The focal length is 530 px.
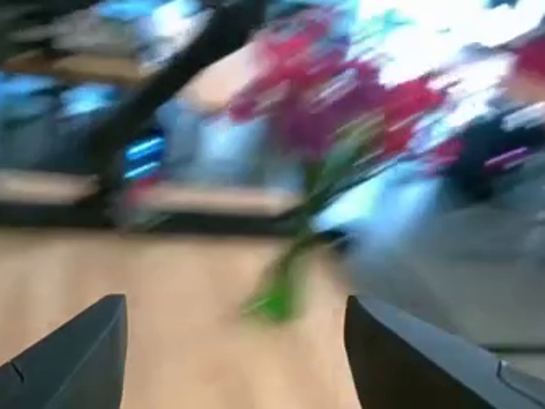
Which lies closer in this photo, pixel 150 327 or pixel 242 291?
pixel 150 327

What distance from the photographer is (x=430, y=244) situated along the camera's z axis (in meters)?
3.154

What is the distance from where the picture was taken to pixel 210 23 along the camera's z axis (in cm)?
65.7

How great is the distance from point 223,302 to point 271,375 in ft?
0.452

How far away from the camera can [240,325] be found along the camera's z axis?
672 millimetres

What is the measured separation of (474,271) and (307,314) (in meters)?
2.468

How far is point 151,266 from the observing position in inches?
29.00

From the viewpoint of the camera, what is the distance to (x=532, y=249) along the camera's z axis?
11.379ft

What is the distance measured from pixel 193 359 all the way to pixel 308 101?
310 mm

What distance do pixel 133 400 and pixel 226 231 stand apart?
0.384 metres

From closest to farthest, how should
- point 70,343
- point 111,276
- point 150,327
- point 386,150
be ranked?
point 70,343 < point 386,150 < point 150,327 < point 111,276

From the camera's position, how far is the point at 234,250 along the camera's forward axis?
837 millimetres

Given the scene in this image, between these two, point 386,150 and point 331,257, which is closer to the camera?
point 386,150

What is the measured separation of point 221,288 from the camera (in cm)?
73.7

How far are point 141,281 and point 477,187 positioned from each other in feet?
11.054

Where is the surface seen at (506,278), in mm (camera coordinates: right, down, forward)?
(1247, 403, 3014)

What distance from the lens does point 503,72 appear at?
3088mm

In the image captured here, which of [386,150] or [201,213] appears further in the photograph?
[201,213]

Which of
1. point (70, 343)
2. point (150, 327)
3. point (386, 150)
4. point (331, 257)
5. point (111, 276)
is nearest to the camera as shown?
point (70, 343)

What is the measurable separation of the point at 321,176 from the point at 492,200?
3.400 metres

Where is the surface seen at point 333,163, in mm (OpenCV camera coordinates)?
(62, -43, 578)

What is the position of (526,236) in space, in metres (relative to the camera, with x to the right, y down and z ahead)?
(1.599, 0.208, 3.596)

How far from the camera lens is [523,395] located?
7.0cm
